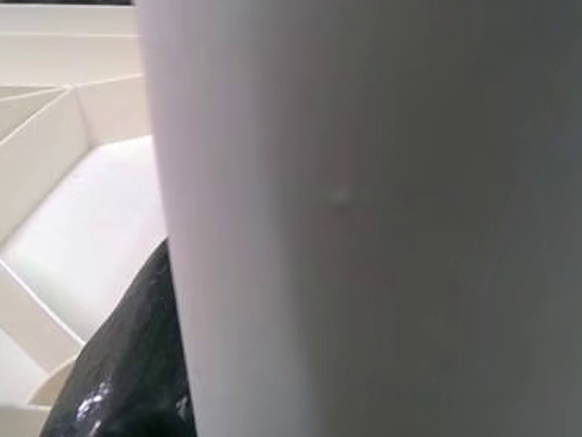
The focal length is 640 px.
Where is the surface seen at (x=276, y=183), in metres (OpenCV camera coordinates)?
(-0.001, -0.003, 0.053)

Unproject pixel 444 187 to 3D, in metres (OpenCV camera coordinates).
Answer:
(0.012, -0.002, 0.050)

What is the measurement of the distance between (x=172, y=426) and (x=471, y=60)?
0.043 metres

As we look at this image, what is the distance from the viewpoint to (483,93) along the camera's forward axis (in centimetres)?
4.6

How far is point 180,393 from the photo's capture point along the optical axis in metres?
0.063

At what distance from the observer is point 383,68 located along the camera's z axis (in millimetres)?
46

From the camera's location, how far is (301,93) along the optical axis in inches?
1.92

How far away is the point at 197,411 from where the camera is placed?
0.065 meters

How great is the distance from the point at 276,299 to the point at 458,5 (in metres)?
0.029

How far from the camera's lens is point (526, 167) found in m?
0.049

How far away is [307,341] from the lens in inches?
2.30

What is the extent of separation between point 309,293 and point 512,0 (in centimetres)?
2.9

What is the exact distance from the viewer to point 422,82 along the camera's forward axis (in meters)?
0.046

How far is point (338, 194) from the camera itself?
2.03 inches

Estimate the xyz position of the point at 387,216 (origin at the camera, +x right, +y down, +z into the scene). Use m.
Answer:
(0.008, 0.000, 0.052)
